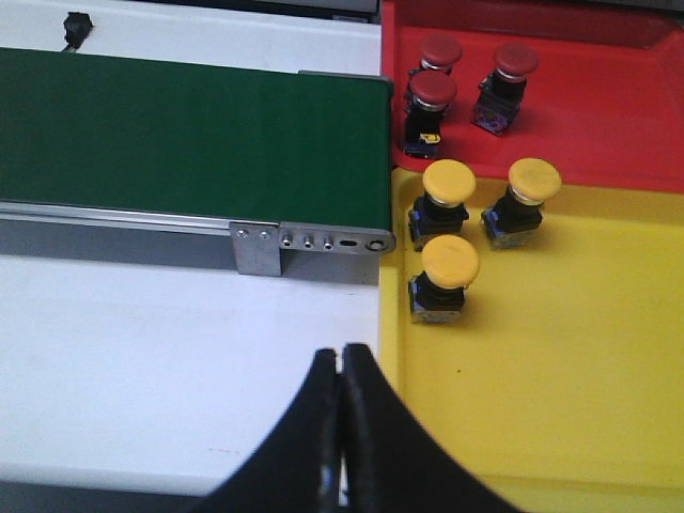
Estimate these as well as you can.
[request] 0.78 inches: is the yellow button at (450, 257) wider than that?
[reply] Yep
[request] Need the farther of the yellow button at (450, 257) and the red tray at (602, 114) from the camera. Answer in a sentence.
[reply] In this photo, of the yellow button at (450, 257) and the red tray at (602, 114), the more distant one is the red tray.
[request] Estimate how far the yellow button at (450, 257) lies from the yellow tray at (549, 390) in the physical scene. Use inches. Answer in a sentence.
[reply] The Euclidean distance from the yellow tray at (549, 390) to the yellow button at (450, 257) measures 4.9 inches.
